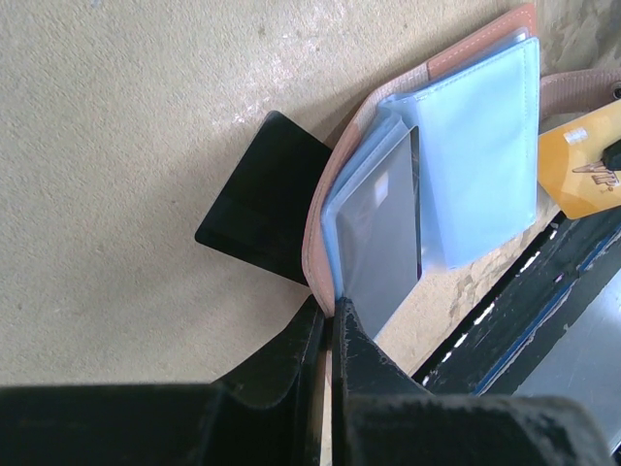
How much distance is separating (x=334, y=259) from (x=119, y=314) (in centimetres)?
7.7

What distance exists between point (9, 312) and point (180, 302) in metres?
0.050

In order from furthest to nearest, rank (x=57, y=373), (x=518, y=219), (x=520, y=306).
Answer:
(x=520, y=306) > (x=518, y=219) > (x=57, y=373)

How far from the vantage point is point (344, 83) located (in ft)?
0.496

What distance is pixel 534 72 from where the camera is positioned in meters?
0.159

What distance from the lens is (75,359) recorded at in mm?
150

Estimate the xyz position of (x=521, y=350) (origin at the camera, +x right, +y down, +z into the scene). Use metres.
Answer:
(0.158, 0.088, 0.295)

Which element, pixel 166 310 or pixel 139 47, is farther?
pixel 166 310

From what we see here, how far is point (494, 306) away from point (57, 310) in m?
0.233

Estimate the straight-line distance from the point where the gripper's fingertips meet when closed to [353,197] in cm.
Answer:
4.0

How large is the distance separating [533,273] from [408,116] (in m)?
0.173

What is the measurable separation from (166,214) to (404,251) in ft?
0.305

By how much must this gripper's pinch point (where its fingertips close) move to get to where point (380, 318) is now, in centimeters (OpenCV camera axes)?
(2.2, 1.0, 2.4)

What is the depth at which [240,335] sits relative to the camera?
17.8 centimetres

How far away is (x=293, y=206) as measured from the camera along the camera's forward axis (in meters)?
0.163

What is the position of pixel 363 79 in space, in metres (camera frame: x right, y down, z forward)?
(0.020, -0.057, 0.154)

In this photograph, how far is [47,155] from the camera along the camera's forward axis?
0.122 meters

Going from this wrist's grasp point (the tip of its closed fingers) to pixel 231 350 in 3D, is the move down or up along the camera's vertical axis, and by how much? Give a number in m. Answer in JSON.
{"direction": "down", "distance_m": 0.024}

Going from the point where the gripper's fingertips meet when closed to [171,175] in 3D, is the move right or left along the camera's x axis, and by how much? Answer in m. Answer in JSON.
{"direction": "left", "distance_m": 0.052}

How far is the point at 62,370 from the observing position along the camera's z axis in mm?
150

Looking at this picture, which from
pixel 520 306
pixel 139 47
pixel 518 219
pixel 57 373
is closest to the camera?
pixel 139 47

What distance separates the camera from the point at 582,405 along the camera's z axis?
421mm

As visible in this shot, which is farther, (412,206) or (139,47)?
(412,206)

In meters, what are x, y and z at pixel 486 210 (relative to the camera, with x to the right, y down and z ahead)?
(0.082, -0.011, 0.186)

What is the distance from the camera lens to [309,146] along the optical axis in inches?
6.11

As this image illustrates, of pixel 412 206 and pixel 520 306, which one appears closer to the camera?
pixel 412 206

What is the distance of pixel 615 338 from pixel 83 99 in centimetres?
47.8
